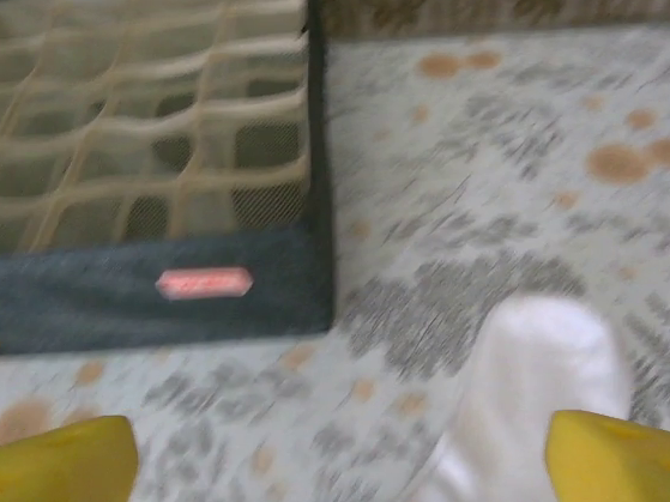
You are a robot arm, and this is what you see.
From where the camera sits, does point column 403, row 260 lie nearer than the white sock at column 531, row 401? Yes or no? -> No
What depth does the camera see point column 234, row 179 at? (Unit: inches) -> 10.5 inches or so.
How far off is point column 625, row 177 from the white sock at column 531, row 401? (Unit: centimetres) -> Best guess: 18.6 centimetres.
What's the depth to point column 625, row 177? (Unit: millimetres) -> Roughly 334 millimetres.
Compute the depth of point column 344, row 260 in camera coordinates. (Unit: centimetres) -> Approximately 32.9 centimetres.
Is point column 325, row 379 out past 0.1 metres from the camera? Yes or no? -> Yes
